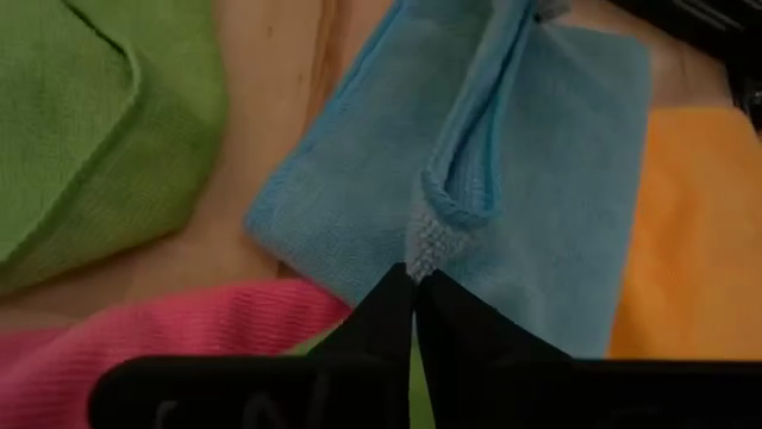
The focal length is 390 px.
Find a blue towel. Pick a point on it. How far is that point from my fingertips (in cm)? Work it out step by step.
Where the fingertips would meet: pixel (419, 285), depth ≈ 11.0 cm
Blue towel: pixel (398, 178), depth ≈ 15.0 cm
Ahead = object depth - fingertip depth = 15.0 - 11.0 = 4.0 cm
Right of the fingertips ≈ -0.4 cm
Down from the fingertips ≈ -3.5 cm
Distance = √(ahead² + right² + down²) = √(4.0² + (-0.4)² + (-3.5)²) = 5.3 cm
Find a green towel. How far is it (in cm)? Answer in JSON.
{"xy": [112, 88], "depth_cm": 11.2}
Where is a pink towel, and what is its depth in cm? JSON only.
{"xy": [244, 319], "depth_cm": 11.4}
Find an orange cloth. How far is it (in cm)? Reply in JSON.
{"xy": [688, 315], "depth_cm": 21.2}
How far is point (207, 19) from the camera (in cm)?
15.1
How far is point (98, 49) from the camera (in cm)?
11.4
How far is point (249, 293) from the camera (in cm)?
12.1
